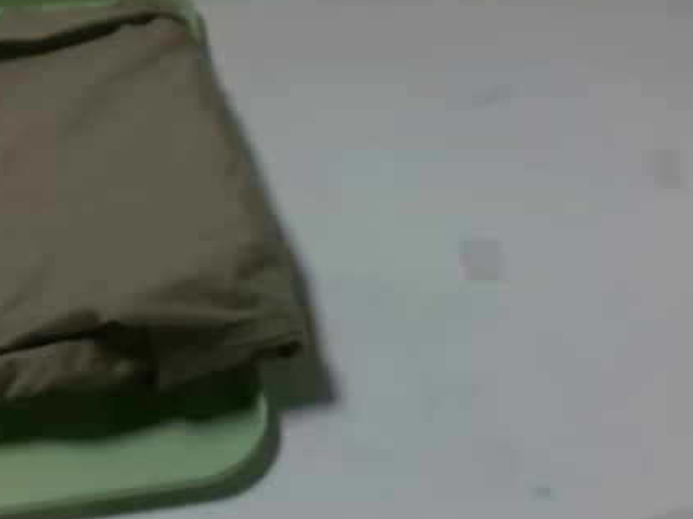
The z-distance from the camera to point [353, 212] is 535 mm.
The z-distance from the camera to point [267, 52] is 627 mm.
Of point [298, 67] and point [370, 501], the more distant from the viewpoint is point [298, 67].
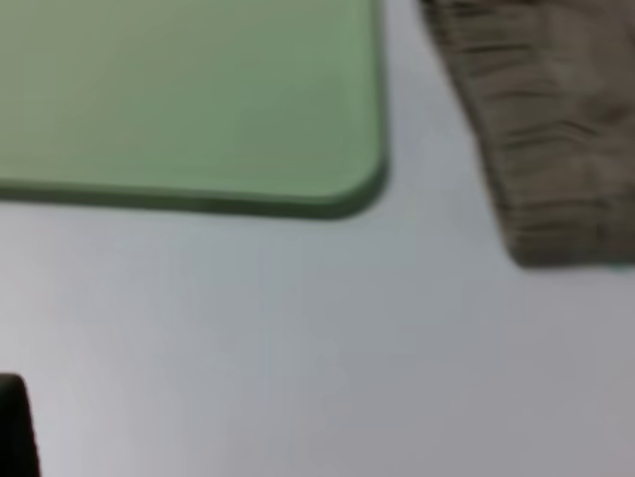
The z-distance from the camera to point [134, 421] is 357 mm.
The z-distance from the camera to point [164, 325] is 379 mm.
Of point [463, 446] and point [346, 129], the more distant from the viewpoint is point [346, 129].
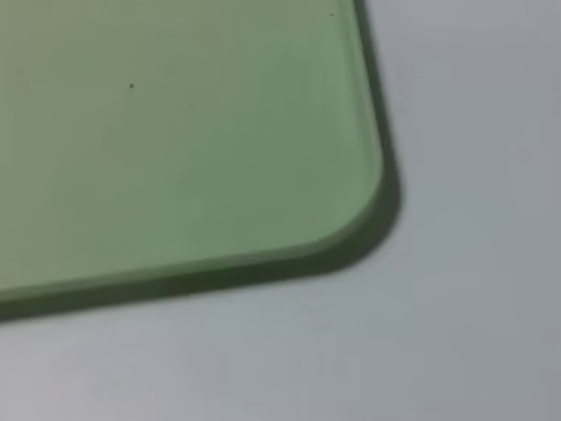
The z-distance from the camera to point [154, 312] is 411 mm.
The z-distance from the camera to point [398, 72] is 456 mm.
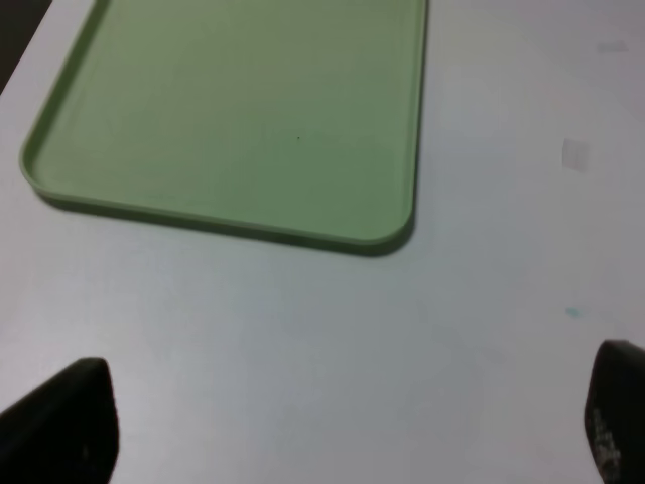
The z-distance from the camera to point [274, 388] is 360 mm.
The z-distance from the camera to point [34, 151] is 431 mm.
